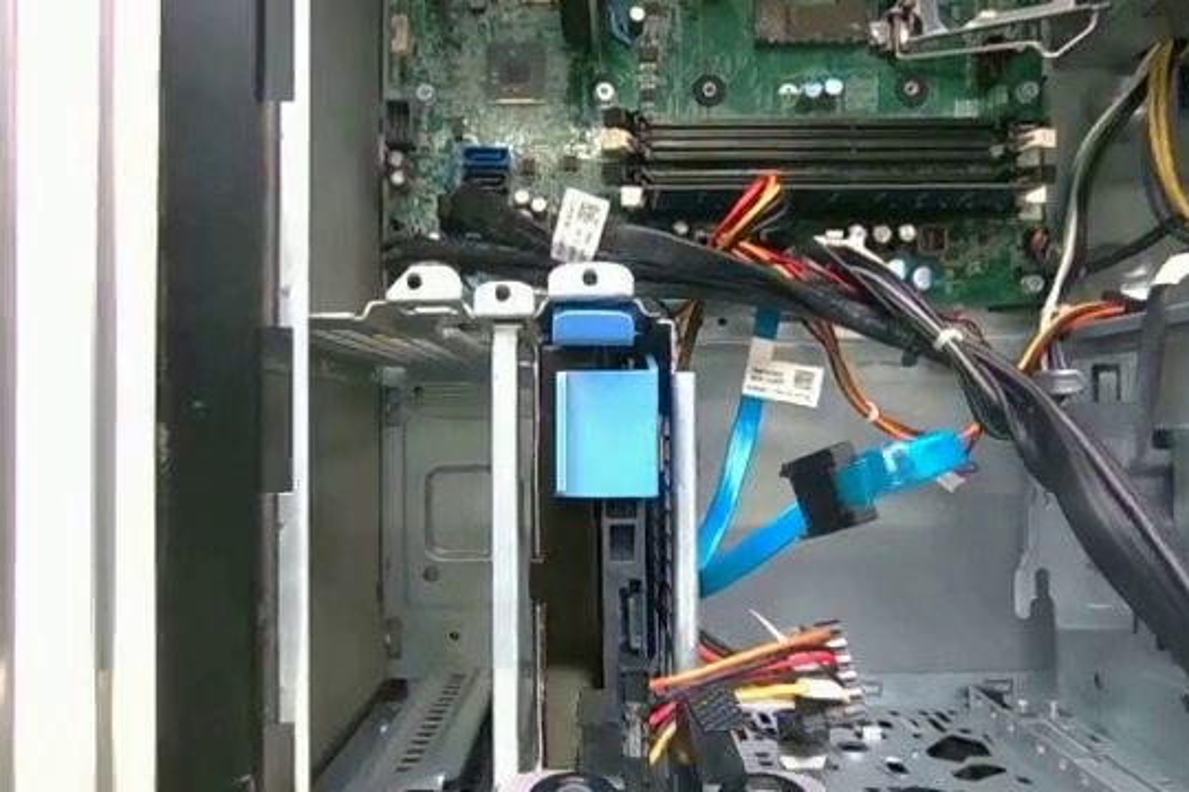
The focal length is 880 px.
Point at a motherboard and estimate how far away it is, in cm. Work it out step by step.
Location: (637, 34)
Edge pixels: (388, 83), (1042, 83)
Size in pixels = 1042 - 388 = 654 px
Real size ≈ 24.2 cm
Distance from the camera = focal length · real size / size in pixels = 880 · 24.2 / 654 = 32.6 cm
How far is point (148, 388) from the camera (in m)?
0.163
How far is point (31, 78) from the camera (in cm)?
34.2
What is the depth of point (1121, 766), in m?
0.266
